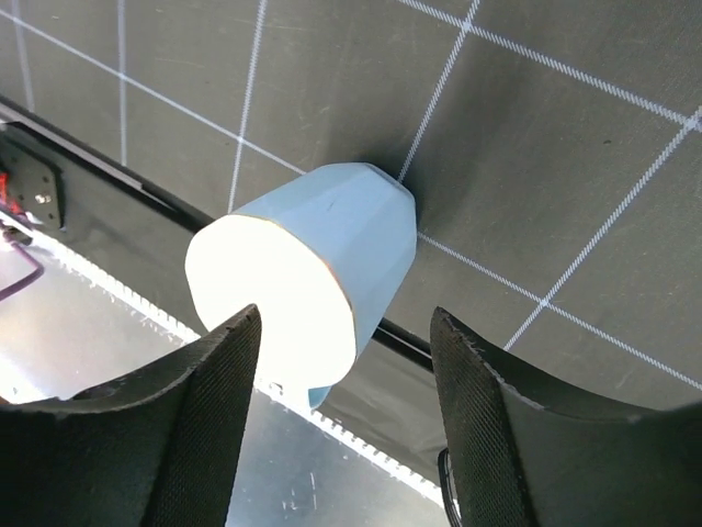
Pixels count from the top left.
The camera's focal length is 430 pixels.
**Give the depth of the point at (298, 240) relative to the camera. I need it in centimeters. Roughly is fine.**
~15 cm

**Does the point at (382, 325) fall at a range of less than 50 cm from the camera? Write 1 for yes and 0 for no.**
1

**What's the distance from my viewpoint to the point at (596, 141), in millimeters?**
~195 mm

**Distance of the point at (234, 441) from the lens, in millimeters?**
~117 mm

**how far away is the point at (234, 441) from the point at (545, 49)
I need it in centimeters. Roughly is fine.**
~20 cm

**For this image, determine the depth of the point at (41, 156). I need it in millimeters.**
~377 mm

